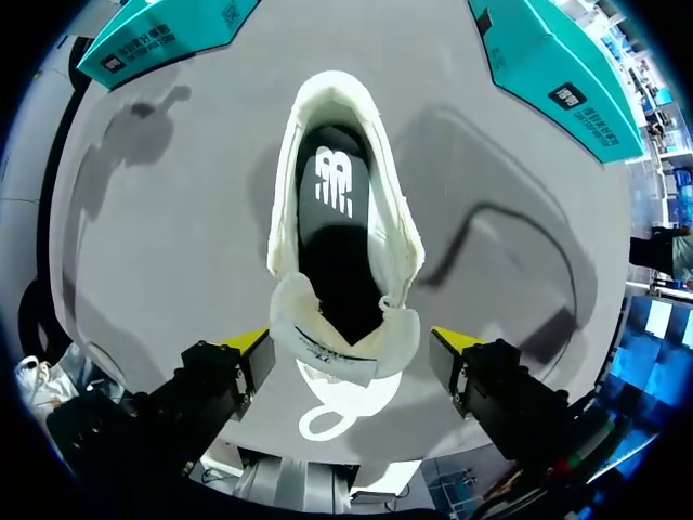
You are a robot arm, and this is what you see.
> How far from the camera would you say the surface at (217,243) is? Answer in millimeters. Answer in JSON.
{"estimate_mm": 221}
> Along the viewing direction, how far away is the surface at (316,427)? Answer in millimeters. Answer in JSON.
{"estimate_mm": 238}
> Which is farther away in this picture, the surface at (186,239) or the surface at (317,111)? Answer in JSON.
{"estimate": "surface at (186,239)"}
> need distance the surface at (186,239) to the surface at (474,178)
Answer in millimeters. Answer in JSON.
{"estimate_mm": 341}
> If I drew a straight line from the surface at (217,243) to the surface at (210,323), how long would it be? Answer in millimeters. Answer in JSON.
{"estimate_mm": 95}
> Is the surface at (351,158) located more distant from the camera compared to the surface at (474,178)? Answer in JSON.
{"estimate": false}
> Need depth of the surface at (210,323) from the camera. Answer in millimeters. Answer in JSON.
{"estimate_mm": 225}
